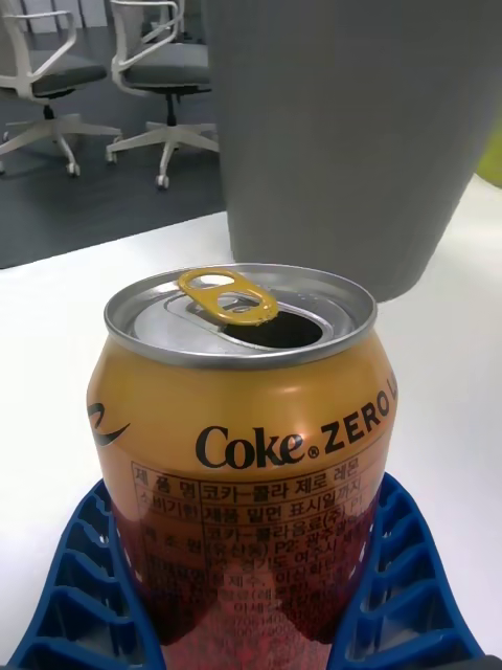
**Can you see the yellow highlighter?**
No.

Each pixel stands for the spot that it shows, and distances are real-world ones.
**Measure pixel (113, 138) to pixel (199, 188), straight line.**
Roughly 0.88 m.

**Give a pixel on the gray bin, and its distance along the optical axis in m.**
(357, 127), 0.19 m

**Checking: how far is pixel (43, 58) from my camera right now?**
Roughly 1.88 m.

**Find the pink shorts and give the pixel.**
I can't see the pink shorts here.

